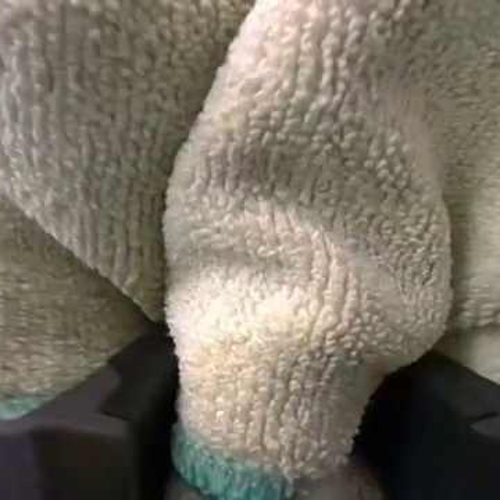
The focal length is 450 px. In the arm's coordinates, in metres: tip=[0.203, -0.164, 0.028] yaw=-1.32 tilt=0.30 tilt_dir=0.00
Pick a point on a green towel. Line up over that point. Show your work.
Green towel: pixel (275, 404)
Spot straight below the gripper: (277, 332)
Error right in the picture ≈ -0.007 m
Error up in the picture ≈ 0.001 m
Picture right, in the arm's axes = (cos(yaw), sin(yaw)) = (cos(-1.32), sin(-1.32)) = (0.248, -0.969)
Picture up, in the arm's axes = (-sin(yaw), cos(yaw)) = (0.969, 0.248)
Move = error right × picture right + error up × picture up = -0.007 × (0.248, -0.969) + 0.001 × (0.969, 0.248) = (-0.001, 0.007) m
Target = tip + move = (0.203, -0.164) + (-0.001, 0.007) = (0.202, -0.157) m
Length of the move = √((-0.001)² + 0.007²) = 0.007 m
Lined up already (within 0.02 m)? 0.007 < 0.02, so yes
